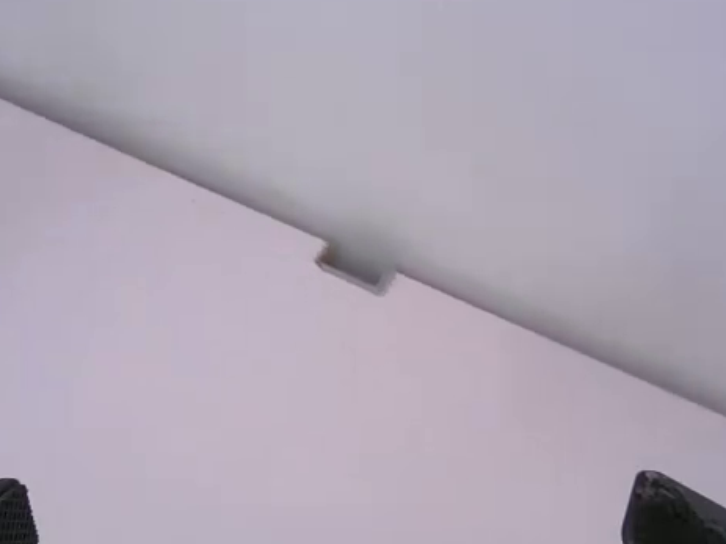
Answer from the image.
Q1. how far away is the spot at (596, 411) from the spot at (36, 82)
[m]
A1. It comes to 0.614 metres.

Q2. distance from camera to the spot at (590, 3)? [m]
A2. Somewhere near 0.350 metres.

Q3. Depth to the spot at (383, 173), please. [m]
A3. Roughly 0.494 metres.

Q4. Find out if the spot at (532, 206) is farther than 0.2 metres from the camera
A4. Yes.

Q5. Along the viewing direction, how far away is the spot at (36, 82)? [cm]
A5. Looks like 62.0 centimetres.

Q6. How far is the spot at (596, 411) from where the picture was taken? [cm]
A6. I'd say 45.9 centimetres.

